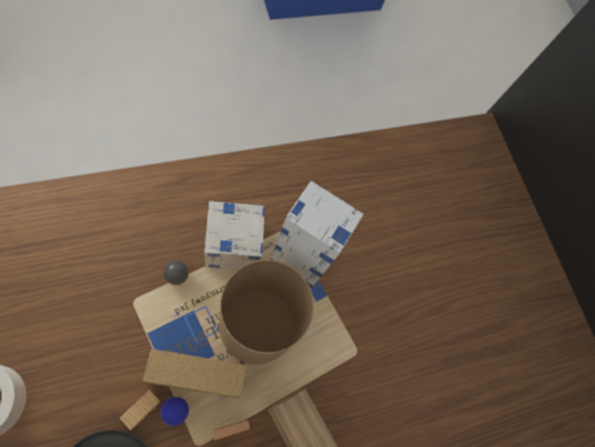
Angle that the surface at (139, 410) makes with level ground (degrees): 1°
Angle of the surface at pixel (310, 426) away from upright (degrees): 90°
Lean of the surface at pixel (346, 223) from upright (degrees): 90°
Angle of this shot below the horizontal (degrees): 67°
